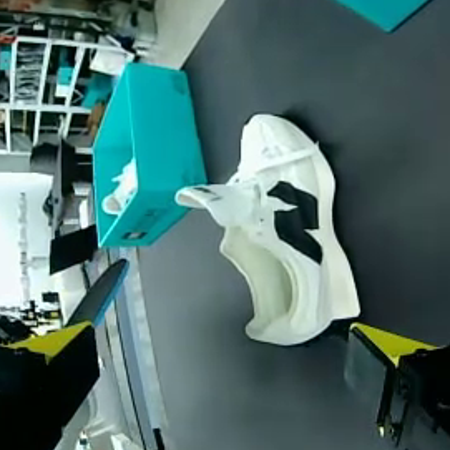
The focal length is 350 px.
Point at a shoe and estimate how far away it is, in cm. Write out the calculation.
Location: (273, 208)
Endpoints: (241, 160), (328, 325)
Size in the image = √((328 - 241)² + (325 - 160)²) = 187 px
Actual size ≈ 21.3 cm
Depth = focal length · actual size / size in the image = 350 · 21.3 / 187 = 39.9 cm
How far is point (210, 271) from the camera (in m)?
0.651
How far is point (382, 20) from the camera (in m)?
0.298
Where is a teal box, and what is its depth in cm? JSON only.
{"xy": [148, 125], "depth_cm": 63.8}
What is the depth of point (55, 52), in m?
3.196
